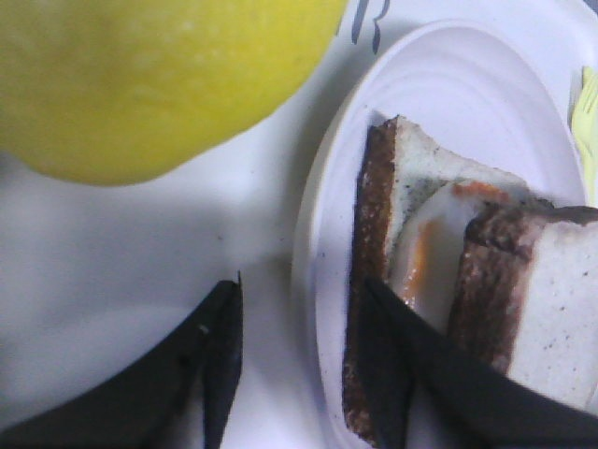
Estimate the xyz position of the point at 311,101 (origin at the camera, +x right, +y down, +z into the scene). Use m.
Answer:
(0.004, -0.037, 0.164)

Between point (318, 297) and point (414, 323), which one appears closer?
point (414, 323)

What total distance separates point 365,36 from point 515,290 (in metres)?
0.112

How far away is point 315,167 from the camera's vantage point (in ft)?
0.464

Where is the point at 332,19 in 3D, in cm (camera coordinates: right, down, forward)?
(0.6, -3.5, 8.7)

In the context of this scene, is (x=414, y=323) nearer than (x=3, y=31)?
No

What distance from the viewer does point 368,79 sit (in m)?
0.145

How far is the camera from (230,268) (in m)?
0.140

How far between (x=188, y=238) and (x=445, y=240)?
0.263 ft

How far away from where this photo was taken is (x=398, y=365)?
88mm

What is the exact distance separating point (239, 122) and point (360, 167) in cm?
9.7

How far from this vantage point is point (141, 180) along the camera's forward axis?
0.273ft

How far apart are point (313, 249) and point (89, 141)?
0.073 metres

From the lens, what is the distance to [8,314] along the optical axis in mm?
102

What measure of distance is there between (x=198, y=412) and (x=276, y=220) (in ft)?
0.260

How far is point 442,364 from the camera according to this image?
0.078 metres

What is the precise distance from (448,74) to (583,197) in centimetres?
11.6

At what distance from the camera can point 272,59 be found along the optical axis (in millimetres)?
78

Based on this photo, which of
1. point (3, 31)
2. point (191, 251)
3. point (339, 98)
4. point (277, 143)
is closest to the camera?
point (3, 31)

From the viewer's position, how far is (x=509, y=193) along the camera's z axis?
165mm

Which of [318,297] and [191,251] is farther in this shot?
[318,297]

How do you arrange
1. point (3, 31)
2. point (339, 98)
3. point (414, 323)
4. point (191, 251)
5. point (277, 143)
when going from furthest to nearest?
1. point (339, 98)
2. point (277, 143)
3. point (191, 251)
4. point (414, 323)
5. point (3, 31)

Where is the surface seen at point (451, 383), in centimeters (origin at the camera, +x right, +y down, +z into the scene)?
(2.4, 2.8, 7.2)
